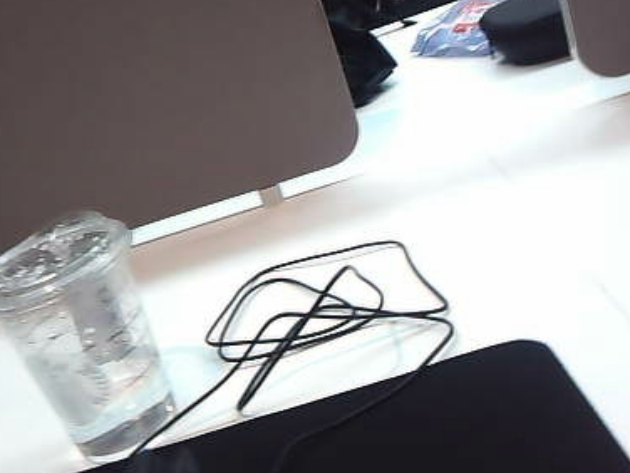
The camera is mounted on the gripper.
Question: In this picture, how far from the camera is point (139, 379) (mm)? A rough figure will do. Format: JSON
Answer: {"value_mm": 439}

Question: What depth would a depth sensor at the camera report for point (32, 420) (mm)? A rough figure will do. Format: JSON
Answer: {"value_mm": 516}

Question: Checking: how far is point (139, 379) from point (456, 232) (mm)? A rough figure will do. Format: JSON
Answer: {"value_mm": 259}

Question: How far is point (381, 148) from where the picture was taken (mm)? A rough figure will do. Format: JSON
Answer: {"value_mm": 788}

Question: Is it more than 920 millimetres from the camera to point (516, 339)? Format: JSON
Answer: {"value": false}

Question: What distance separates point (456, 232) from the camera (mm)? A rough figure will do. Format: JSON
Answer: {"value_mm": 573}

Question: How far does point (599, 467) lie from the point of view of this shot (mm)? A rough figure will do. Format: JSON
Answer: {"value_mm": 336}

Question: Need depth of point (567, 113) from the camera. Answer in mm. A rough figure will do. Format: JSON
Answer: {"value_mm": 716}

